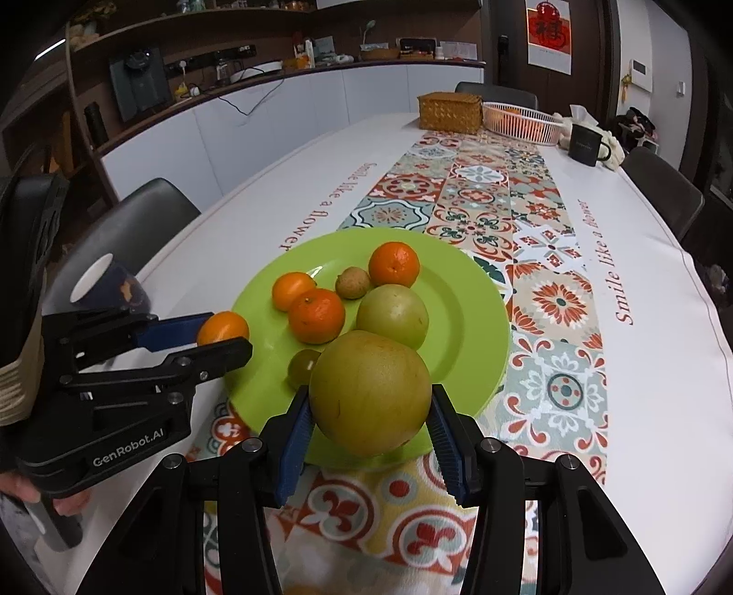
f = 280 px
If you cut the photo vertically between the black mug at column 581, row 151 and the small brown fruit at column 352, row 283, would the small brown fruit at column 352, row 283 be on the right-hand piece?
no
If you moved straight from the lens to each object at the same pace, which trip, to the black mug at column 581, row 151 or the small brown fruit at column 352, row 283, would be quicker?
the small brown fruit
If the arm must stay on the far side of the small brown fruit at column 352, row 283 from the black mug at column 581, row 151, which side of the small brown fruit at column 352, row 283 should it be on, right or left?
left
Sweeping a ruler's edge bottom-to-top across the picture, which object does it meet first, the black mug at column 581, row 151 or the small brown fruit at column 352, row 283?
the small brown fruit
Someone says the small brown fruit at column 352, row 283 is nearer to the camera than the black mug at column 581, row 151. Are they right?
yes
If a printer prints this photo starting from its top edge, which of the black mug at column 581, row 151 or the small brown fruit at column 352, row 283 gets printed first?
the black mug
